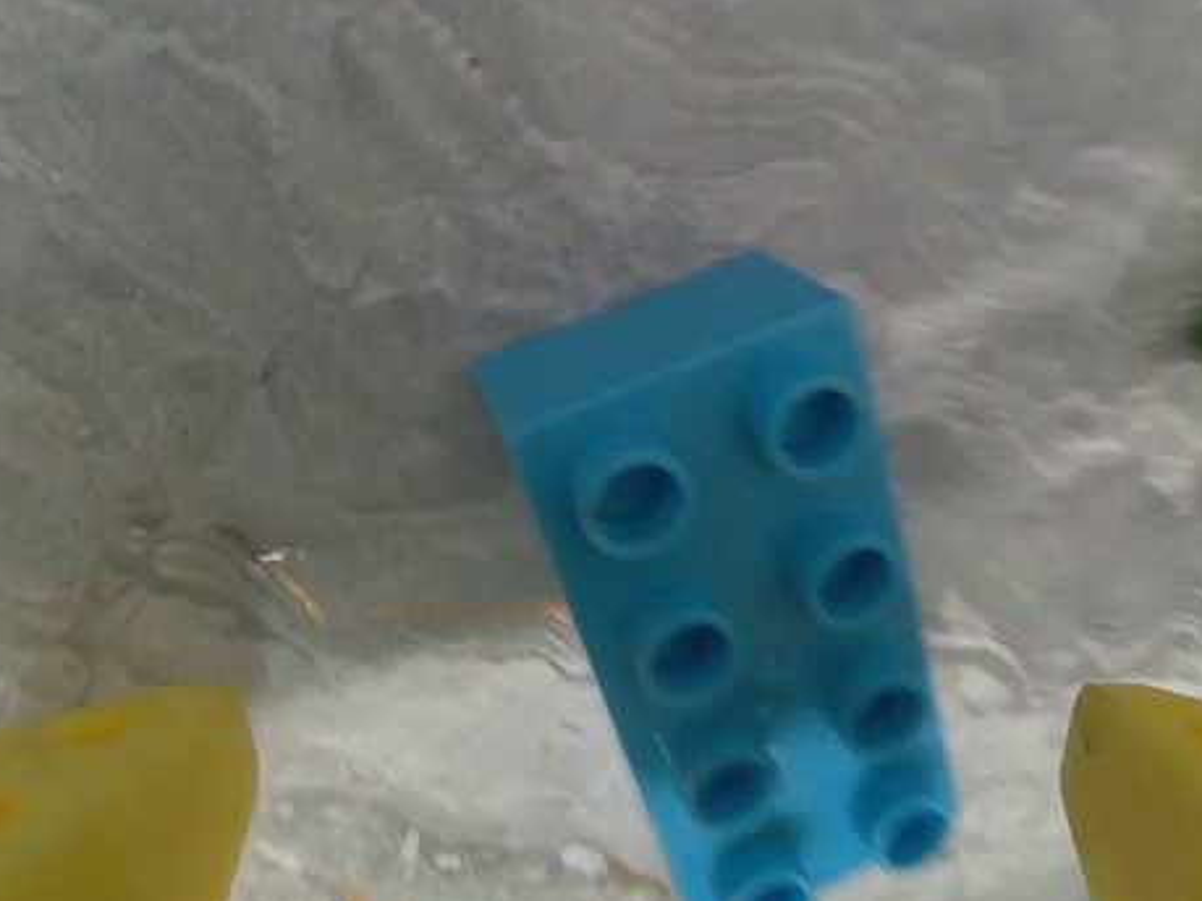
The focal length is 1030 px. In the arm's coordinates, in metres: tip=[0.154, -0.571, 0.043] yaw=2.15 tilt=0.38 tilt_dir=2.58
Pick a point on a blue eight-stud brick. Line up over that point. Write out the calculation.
Blue eight-stud brick: at (734, 627)
Spot straight below the gripper: (655, 738)
Gap right in the image ≈ 0.007 m
Gap up in the image ≈ 0.010 m
Image right, in the arm's axes = (cos(yaw), sin(yaw)) = (cos(2.15), sin(2.15)) = (-0.547, 0.837)
Image up, in the arm's axes = (-sin(yaw), cos(yaw)) = (-0.837, -0.547)
Move = gap right × image right + gap up × image up = 0.007 × (-0.547, 0.837) + 0.010 × (-0.837, -0.547) = (-0.012, 0.000) m
Target = tip + move = (0.154, -0.571) + (-0.012, 0.000) = (0.142, -0.571) m
Distance to move = √((-0.012)² + 0.000²) = 0.012 m
Lined up before moving (within 0.02 m)? 0.012 < 0.02, so yes
